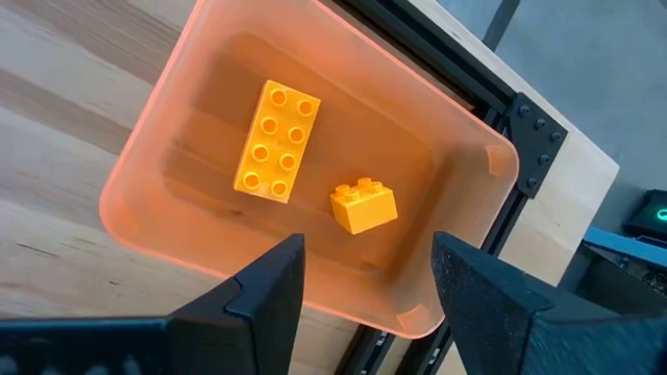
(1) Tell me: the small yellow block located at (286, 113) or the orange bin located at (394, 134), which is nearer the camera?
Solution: small yellow block
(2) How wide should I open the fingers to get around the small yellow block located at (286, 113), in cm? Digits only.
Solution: 3.3
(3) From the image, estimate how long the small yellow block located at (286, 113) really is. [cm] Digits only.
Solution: 6.4
